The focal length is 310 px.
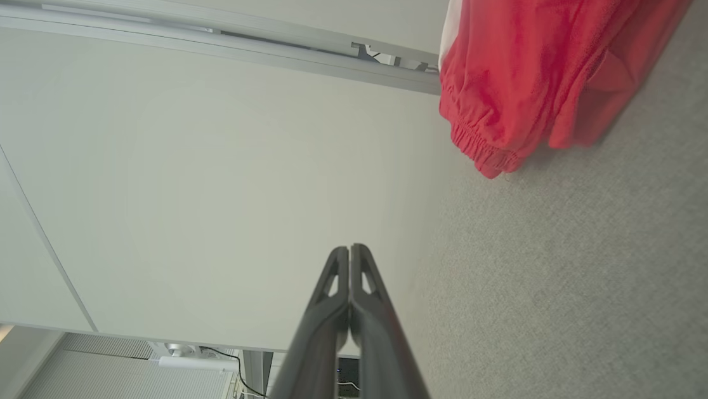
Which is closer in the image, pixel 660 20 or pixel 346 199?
pixel 660 20

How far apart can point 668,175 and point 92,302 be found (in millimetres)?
1337

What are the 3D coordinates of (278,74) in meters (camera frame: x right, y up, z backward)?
(-0.146, 0.239, -0.617)

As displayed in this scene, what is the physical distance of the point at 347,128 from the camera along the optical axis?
0.668 m

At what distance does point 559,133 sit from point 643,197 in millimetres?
48

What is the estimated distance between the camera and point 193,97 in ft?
2.102

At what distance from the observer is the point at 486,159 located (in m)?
0.205

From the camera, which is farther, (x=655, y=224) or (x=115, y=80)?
(x=115, y=80)

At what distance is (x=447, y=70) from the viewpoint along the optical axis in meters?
0.250

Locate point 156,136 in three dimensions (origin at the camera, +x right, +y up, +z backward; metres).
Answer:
(-0.437, 0.138, -0.683)

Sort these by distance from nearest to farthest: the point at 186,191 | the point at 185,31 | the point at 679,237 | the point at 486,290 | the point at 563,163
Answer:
the point at 679,237 < the point at 563,163 < the point at 486,290 < the point at 185,31 < the point at 186,191

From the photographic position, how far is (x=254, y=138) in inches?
26.93

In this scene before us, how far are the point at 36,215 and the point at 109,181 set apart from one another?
27.6 cm

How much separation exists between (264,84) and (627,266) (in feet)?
2.058

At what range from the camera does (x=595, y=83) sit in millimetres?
153

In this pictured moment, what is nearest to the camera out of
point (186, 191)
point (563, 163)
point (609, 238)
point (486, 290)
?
point (609, 238)

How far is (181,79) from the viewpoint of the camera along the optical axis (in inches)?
24.53

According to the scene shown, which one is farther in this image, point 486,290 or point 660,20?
point 486,290

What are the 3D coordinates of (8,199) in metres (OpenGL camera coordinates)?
(-0.904, 0.003, -0.757)

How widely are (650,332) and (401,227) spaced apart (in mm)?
671

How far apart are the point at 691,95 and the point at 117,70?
80.8 centimetres

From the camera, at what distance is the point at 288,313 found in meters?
0.978

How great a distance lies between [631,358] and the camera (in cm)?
13.3
